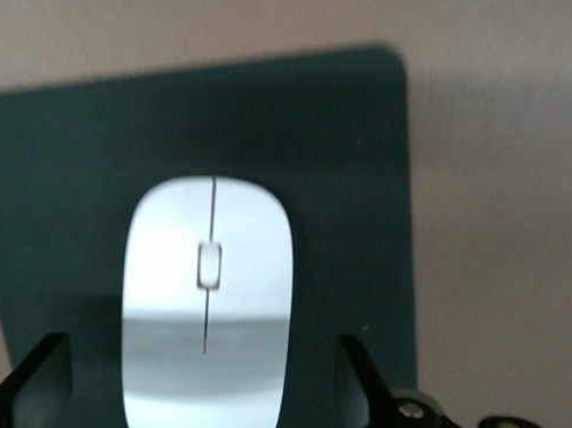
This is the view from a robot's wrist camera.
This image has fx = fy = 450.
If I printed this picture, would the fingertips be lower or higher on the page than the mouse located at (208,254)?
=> Lower.
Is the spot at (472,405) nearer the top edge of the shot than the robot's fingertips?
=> No.
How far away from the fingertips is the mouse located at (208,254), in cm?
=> 4.3cm.
